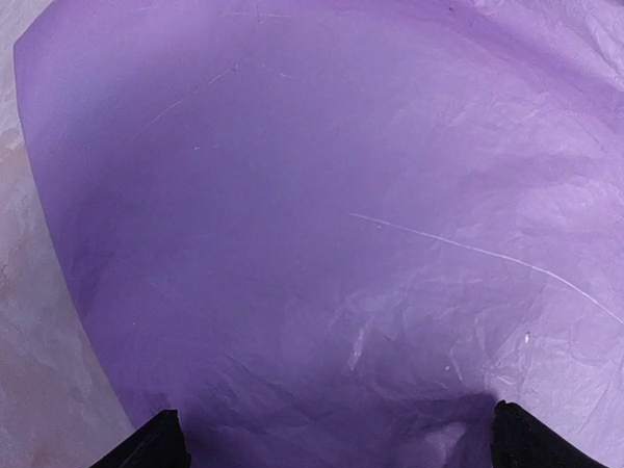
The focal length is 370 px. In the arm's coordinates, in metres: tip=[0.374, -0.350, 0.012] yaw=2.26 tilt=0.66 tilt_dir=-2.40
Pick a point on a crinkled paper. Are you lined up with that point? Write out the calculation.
Crinkled paper: at (343, 229)
Spot straight below the gripper: (338, 430)
Error right in the picture: about 0.003 m
Error up in the picture: about 0.059 m
Picture right, in the arm's axes = (cos(yaw), sin(yaw)) = (cos(2.26), sin(2.26)) = (-0.636, 0.772)
Picture up, in the arm's axes = (-sin(yaw), cos(yaw)) = (-0.772, -0.636)
Move = error right * picture right + error up * picture up = 0.003 * (-0.636, 0.772) + 0.059 * (-0.772, -0.636) = (-0.047, -0.035) m
Goal = tip + move = (0.374, -0.350) + (-0.047, -0.035) = (0.327, -0.385) m
Distance to move = sqrt((-0.047)^2 + (-0.035)^2) = 0.059 m
Lined up (within 0.02 m)? 0.059 >= 0.02, so no
